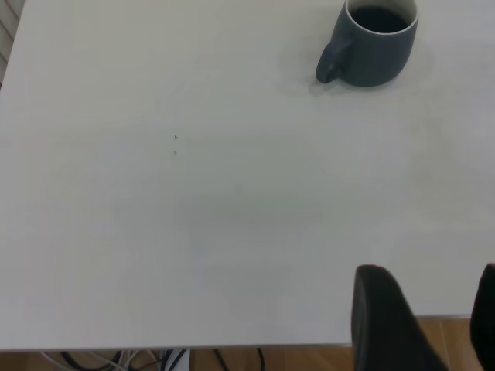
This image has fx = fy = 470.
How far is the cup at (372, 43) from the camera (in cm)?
51.4
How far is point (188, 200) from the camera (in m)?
0.521
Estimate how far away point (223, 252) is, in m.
0.495
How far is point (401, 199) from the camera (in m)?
0.518
